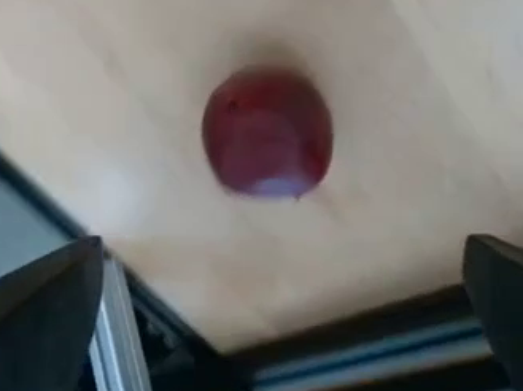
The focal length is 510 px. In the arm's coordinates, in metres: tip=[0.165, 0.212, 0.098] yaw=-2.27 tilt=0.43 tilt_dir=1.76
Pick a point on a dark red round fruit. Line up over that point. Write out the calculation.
Dark red round fruit: pixel (267, 124)
Spot straight below the gripper: (337, 59)
Offset right in the picture ≈ -0.016 m
Offset up in the picture ≈ -0.010 m
Picture right, in the arm's axes = (cos(yaw), sin(yaw)) = (cos(-2.27), sin(-2.27)) = (-0.644, -0.765)
Picture up, in the arm's axes = (-sin(yaw), cos(yaw)) = (0.765, -0.644)
Move = offset right × picture right + offset up × picture up = -0.016 × (-0.644, -0.765) + (-0.010) × (0.765, -0.644) = (0.003, 0.019) m
Target = tip + move = (0.165, 0.212) + (0.003, 0.019) = (0.168, 0.231) m
Distance to move = √(0.003² + 0.019²) = 0.019 m
Lined up before moving (within 0.02 m)? 0.019 < 0.02, so yes
